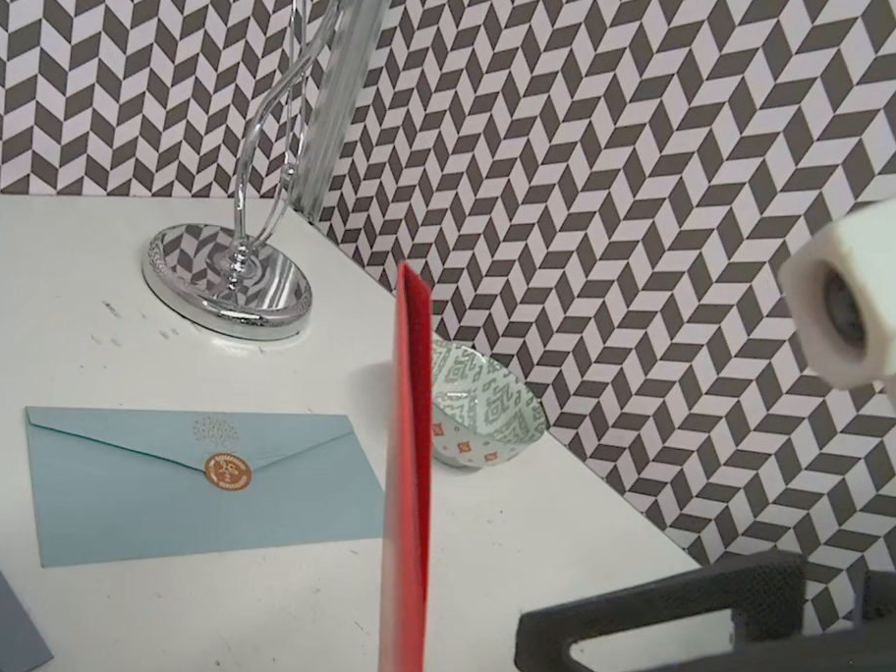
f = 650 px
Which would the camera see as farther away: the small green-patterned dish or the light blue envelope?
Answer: The small green-patterned dish.
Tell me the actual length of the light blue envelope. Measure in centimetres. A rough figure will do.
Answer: 22 cm.
